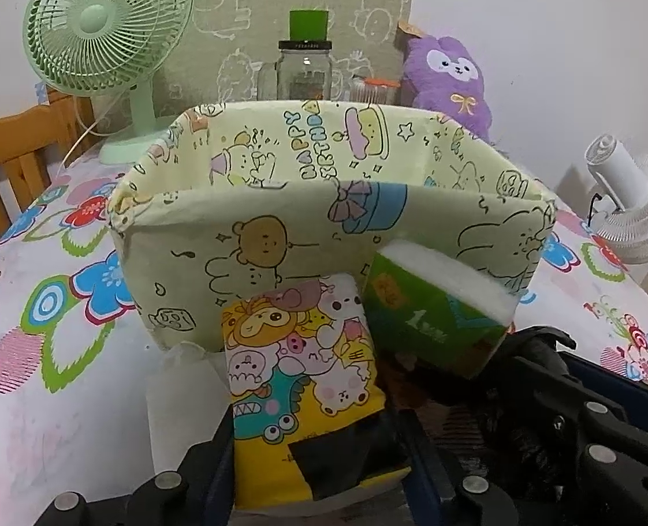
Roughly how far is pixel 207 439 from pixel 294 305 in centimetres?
5.7

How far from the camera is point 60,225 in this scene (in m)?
0.30

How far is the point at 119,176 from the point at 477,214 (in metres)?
0.42

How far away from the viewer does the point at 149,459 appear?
0.13 metres

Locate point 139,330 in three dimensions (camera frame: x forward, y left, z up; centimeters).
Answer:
(19.5, 11.4, -3.8)

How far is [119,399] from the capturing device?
0.16 m

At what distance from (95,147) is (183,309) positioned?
0.55 meters

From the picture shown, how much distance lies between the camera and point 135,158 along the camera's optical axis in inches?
16.71

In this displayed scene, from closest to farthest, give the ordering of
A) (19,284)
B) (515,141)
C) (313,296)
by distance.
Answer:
1. (313,296)
2. (19,284)
3. (515,141)

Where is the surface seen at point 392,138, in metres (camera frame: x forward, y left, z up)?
(0.264, -0.053, 0.099)

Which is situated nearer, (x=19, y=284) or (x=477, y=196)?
(x=477, y=196)

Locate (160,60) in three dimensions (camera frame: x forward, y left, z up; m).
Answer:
(0.351, 0.194, 0.258)

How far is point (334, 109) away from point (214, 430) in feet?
0.74

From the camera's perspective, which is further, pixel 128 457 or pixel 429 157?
pixel 429 157

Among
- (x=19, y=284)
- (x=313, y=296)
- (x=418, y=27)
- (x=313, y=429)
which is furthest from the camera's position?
(x=418, y=27)

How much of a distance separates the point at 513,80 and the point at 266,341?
73.4cm

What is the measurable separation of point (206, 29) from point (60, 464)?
0.62m

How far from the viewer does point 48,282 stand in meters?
0.23

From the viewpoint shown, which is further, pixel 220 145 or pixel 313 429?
pixel 220 145

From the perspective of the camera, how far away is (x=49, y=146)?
0.52 meters

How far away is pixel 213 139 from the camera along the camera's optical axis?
246 mm

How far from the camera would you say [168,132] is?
0.19m

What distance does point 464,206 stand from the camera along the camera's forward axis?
0.439 ft
